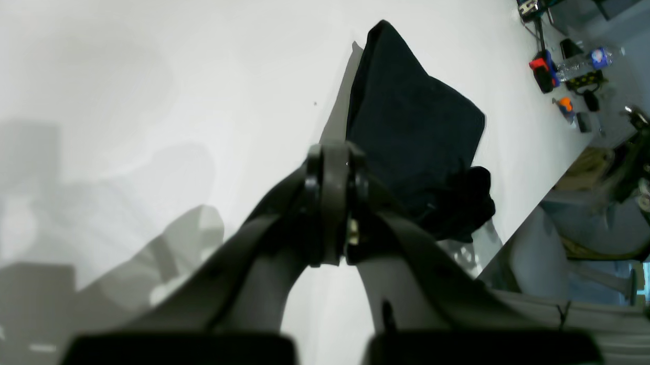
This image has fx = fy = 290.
Query: Is distance camera to the shirt at pixel (413, 130) smaller than 23 cm?
Result: no
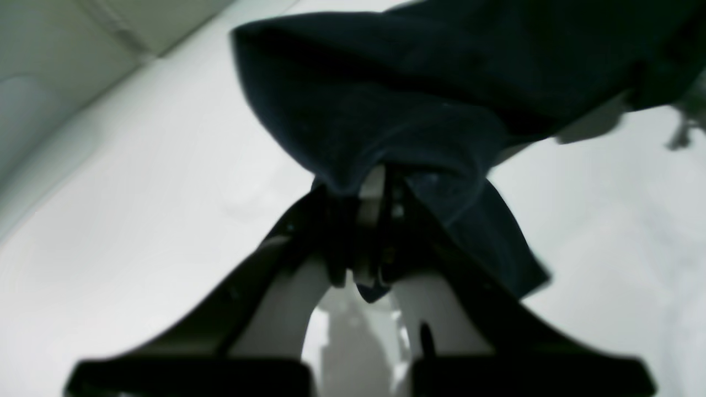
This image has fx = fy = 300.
Query: Is distance camera to pixel (75, 112) smaller than 95 cm?
Result: yes
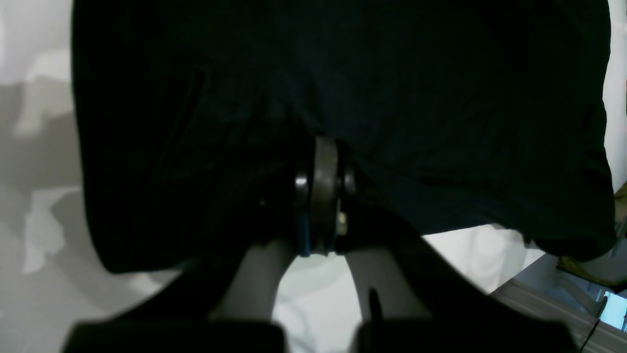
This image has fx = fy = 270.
Query: Is distance camera to pixel (356, 319) smaller than 60 cm?
Result: yes
